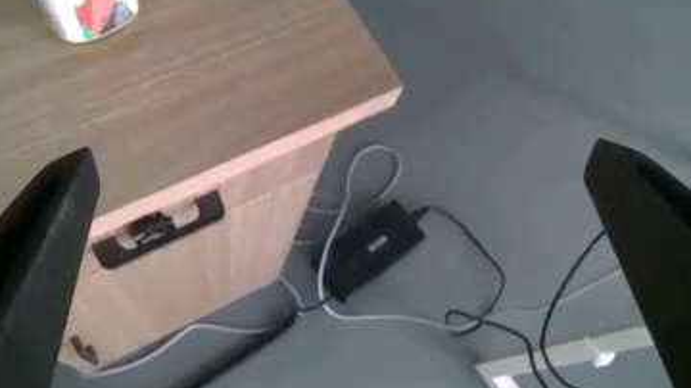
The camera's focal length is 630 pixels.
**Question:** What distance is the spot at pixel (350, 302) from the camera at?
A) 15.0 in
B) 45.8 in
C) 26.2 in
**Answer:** B) 45.8 in

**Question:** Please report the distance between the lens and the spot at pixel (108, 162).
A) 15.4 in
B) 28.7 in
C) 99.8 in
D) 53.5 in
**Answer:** A) 15.4 in

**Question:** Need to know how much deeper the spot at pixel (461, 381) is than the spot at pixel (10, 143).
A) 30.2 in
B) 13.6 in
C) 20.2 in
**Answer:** A) 30.2 in

